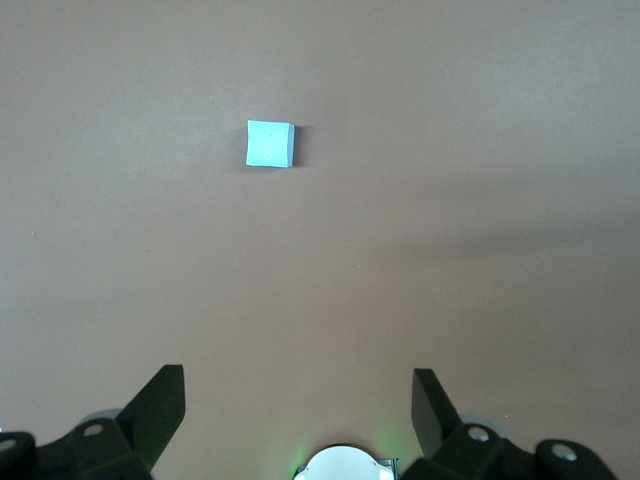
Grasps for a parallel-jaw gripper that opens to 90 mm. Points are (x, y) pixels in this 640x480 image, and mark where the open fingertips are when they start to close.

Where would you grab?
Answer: [[245, 142], [300, 146]]

